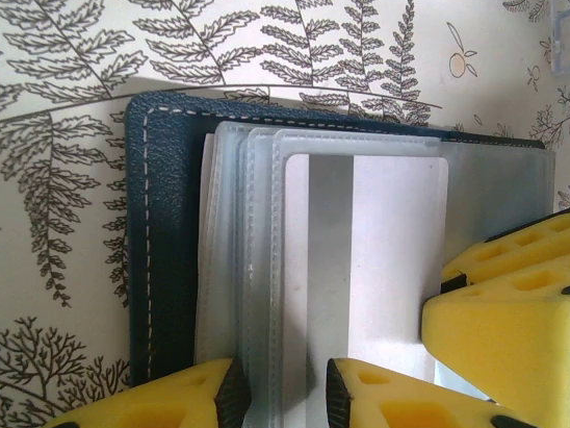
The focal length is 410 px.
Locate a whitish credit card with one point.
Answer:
[387, 248]

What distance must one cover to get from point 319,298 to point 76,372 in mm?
54

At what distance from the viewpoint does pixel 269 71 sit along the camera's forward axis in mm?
97

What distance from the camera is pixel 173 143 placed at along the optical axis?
0.081m

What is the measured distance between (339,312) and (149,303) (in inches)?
1.77

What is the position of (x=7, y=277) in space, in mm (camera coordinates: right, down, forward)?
(-50, 11, 70)

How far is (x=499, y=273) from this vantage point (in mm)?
119

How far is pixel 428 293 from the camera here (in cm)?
11.7

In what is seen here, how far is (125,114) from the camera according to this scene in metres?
0.078

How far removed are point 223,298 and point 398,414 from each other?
4.1 cm

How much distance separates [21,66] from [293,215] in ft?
0.189

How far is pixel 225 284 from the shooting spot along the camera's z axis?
86 millimetres

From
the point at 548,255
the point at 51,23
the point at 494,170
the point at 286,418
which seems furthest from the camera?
the point at 494,170

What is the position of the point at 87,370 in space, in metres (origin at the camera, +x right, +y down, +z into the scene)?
(-0.040, 0.031, 0.079)

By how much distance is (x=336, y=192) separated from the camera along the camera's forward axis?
9.4cm

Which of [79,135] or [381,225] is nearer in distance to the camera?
[79,135]

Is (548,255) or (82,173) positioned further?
(548,255)

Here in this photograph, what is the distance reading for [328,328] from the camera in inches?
3.83
